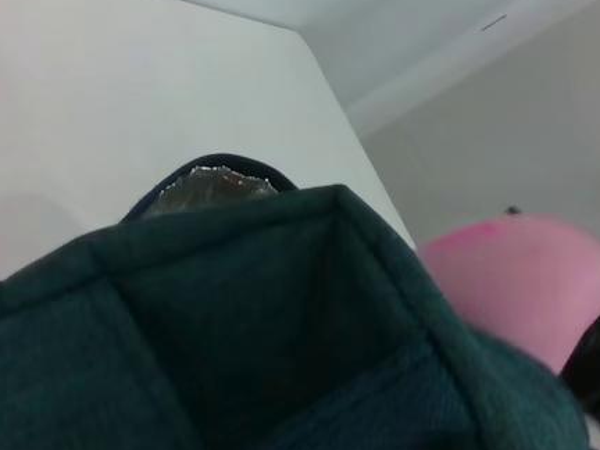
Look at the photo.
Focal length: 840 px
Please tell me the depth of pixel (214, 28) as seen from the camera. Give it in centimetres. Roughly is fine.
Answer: 71 centimetres.
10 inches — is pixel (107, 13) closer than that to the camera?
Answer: No.
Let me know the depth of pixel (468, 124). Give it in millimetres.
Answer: 1535 millimetres.
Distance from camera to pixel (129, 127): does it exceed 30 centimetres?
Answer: Yes.
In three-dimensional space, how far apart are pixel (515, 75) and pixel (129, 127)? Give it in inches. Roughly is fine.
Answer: 43 inches.
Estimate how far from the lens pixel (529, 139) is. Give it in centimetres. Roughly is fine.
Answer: 151 centimetres.
